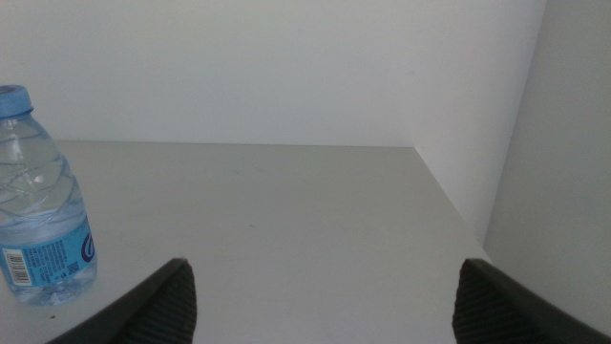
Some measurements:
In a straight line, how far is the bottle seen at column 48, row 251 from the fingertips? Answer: Approximately 27.1 centimeters.
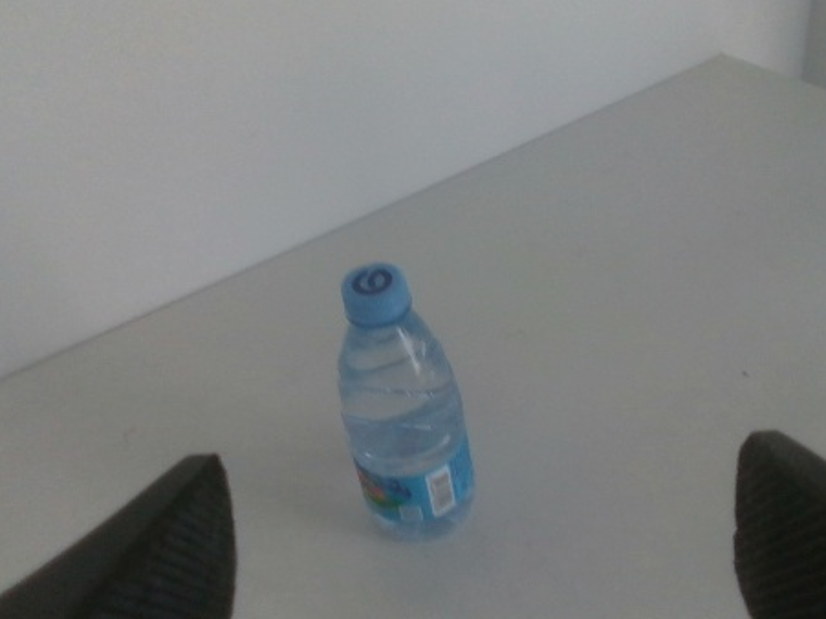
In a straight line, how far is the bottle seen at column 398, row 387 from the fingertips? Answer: Approximately 28.4 centimeters.
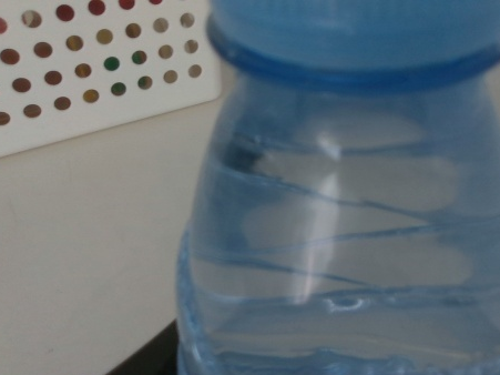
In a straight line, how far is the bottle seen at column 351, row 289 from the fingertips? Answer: Approximately 9.4 centimeters.
